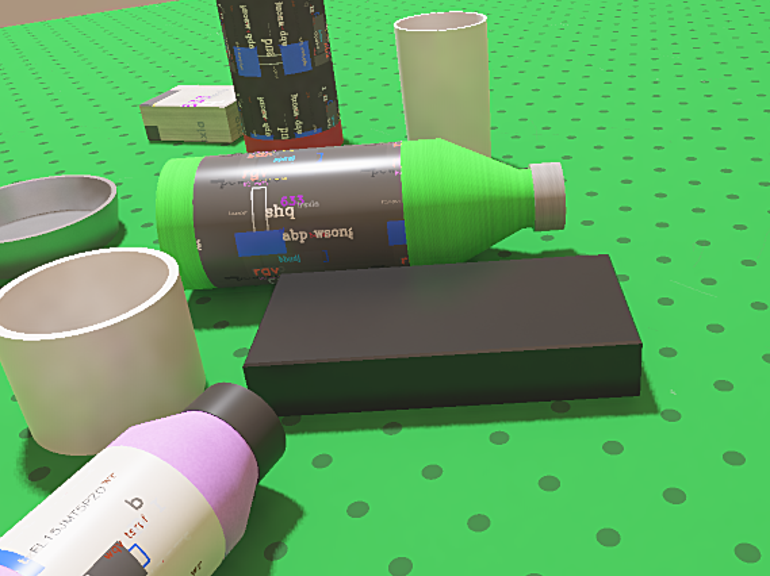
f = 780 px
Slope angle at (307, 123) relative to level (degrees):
90°
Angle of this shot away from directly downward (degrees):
61°
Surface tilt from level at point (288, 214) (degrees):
64°
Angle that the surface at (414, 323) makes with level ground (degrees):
0°
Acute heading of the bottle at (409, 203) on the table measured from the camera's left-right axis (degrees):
3°
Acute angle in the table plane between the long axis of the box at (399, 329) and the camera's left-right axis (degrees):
5°
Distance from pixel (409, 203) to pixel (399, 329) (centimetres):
7 cm
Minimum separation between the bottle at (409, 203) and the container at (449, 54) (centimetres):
7 cm
